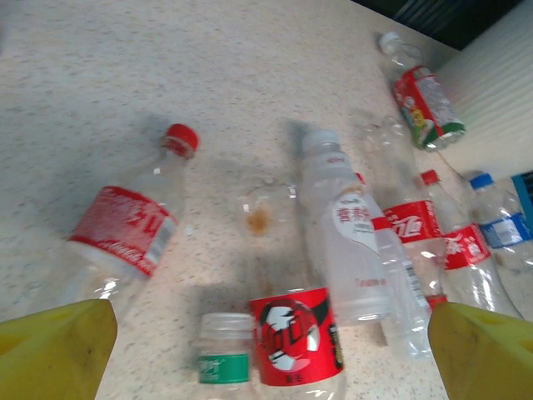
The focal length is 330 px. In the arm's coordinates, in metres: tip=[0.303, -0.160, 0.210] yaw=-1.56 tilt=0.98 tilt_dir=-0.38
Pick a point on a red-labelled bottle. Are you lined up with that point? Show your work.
Red-labelled bottle: pixel (298, 342)
Where the gripper would land if lowered vertically: (146, 329)
Offset right in the image: about 0.098 m
Offset up in the image: about -0.008 m
Image right, in the arm's axes = (cos(yaw), sin(yaw)) = (cos(-1.56), sin(-1.56)) = (0.011, -1.000)
Image up, in the arm's axes = (-sin(yaw), cos(yaw)) = (1.000, 0.011)
Move = offset right * image right + offset up * image up = 0.098 * (0.011, -1.000) + (-0.008) * (1.000, 0.011) = (-0.007, -0.098) m
Goal = tip + move = (0.303, -0.160) + (-0.007, -0.098) = (0.296, -0.258) m
Length of the move = sqrt((-0.007)^2 + (-0.098)^2) = 0.098 m
Lined up (within 0.02 m)? 0.098 >= 0.02, so no
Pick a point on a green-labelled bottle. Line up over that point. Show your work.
Green-labelled bottle: pixel (223, 358)
Where the gripper would land if lowered vertically: (146, 329)
Offset right in the image: about 0.048 m
Offset up in the image: about -0.020 m
Image right, in the arm's axes = (cos(yaw), sin(yaw)) = (cos(-1.56), sin(-1.56)) = (0.011, -1.000)
Image up, in the arm's axes = (-sin(yaw), cos(yaw)) = (1.000, 0.011)
Move = offset right * image right + offset up * image up = 0.048 * (0.011, -1.000) + (-0.020) * (1.000, 0.011) = (-0.019, -0.048) m
Goal = tip + move = (0.303, -0.160) + (-0.019, -0.048) = (0.284, -0.208) m
Length of the move = sqrt((-0.019)^2 + (-0.048)^2) = 0.052 m
Lined up already (within 0.02 m)? 0.052 >= 0.02, so no
